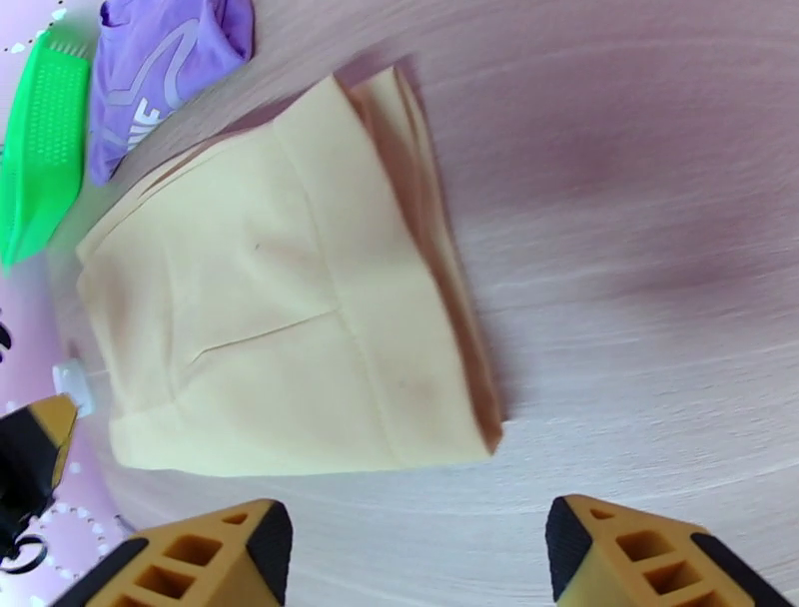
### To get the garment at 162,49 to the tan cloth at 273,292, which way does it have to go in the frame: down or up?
Down

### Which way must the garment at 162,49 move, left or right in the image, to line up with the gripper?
Right

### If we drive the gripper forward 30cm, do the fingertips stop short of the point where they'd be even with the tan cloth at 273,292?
No

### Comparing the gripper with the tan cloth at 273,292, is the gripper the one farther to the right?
Yes

